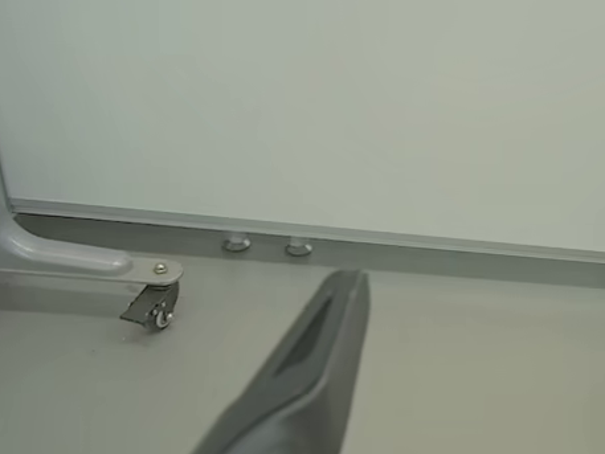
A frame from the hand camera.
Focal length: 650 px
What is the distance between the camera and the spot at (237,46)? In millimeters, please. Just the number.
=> 801
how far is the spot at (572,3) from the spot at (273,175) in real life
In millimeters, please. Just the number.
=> 432
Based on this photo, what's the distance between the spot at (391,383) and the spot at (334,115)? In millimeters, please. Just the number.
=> 338
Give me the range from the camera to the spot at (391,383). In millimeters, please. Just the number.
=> 772
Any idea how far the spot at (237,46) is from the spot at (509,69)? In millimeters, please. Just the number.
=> 322
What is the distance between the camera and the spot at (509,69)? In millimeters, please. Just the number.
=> 775
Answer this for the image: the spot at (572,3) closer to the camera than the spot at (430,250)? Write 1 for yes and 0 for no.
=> 1
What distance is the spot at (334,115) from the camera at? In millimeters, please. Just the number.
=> 831
